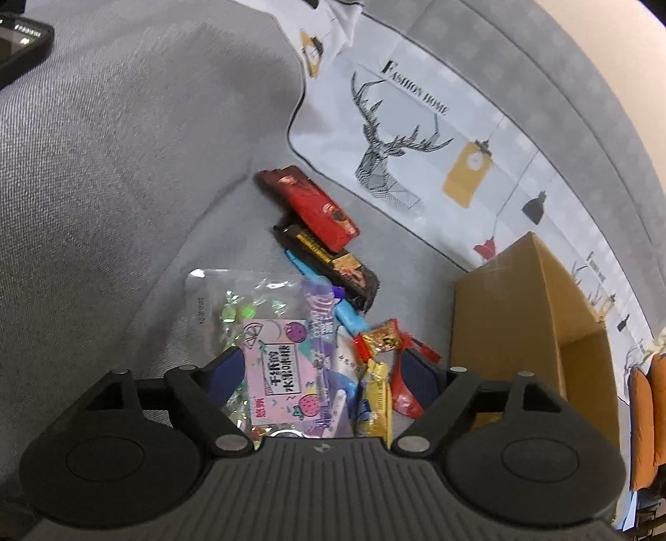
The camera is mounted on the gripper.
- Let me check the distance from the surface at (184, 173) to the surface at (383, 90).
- The distance is about 15.0 inches.
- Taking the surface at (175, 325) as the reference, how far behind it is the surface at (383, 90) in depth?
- 8.2 inches farther.
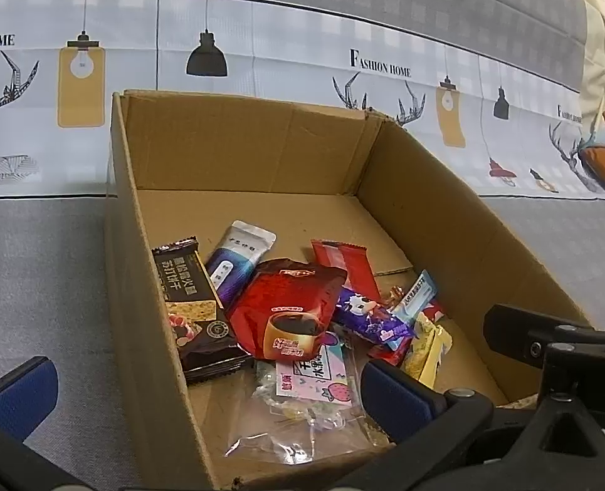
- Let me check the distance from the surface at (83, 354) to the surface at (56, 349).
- The distance is about 0.8 inches.
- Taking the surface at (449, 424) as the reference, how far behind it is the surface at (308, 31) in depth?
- 22.2 inches farther.
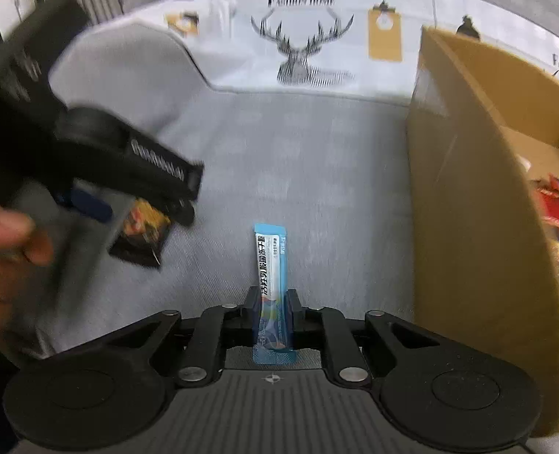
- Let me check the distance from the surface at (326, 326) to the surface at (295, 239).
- The distance is about 5.6 inches.
